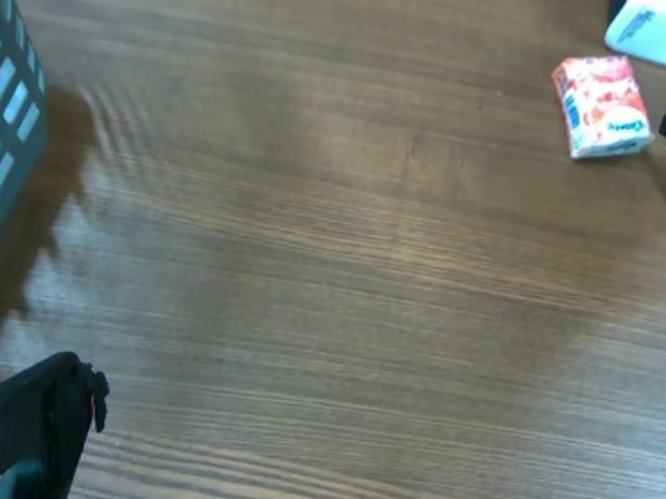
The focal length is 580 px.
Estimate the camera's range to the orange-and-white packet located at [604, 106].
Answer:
about 41.1 cm
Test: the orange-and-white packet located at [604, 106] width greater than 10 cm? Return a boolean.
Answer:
false
